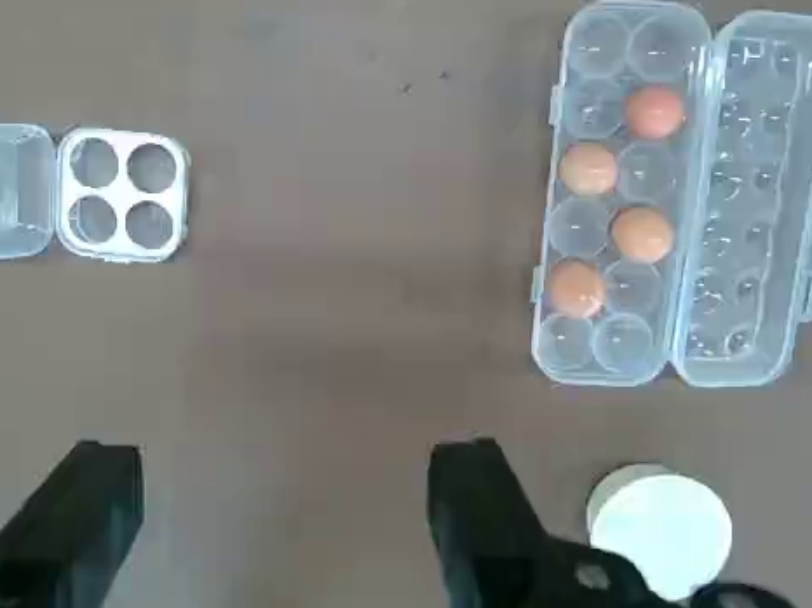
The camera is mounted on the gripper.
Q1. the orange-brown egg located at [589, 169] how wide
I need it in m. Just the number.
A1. 0.04

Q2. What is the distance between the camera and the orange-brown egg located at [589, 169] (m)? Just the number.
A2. 0.51

